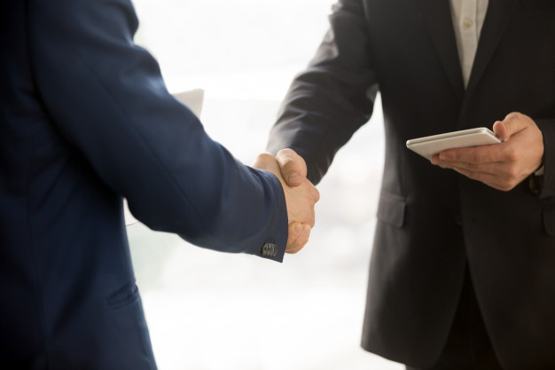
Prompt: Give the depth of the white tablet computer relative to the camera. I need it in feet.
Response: 5.4 ft

